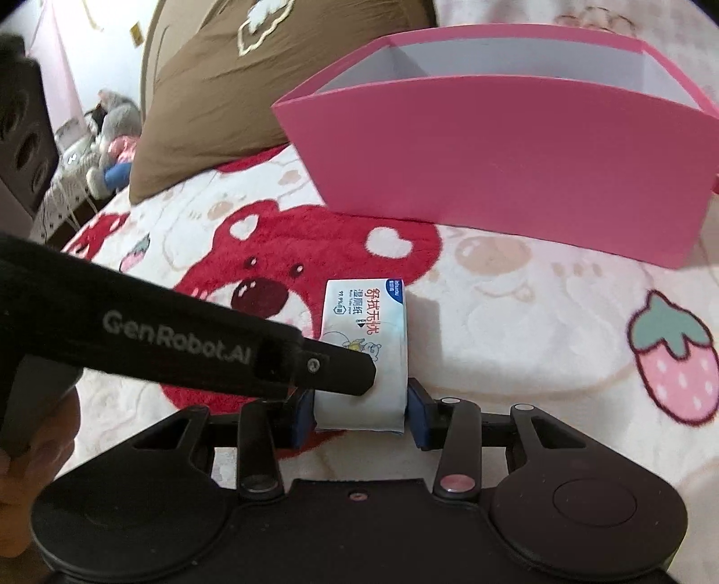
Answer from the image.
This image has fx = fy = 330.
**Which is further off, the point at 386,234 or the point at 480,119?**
point at 386,234

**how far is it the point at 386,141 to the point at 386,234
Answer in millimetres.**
71

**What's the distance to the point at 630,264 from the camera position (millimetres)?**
156

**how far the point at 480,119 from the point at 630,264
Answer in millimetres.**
127

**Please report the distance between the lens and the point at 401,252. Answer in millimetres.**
222

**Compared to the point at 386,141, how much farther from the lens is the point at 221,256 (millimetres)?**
102

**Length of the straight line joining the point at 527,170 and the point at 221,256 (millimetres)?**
260

